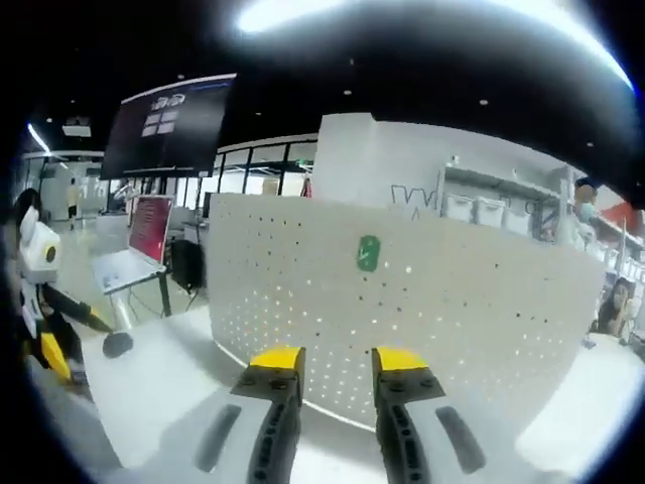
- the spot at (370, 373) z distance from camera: 26 centimeters
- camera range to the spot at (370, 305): 26 centimeters
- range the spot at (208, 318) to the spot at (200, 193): 545 centimeters
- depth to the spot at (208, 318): 54 centimeters
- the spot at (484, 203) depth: 160 centimeters
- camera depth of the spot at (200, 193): 467 centimeters
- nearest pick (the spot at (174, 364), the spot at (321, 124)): the spot at (174, 364)
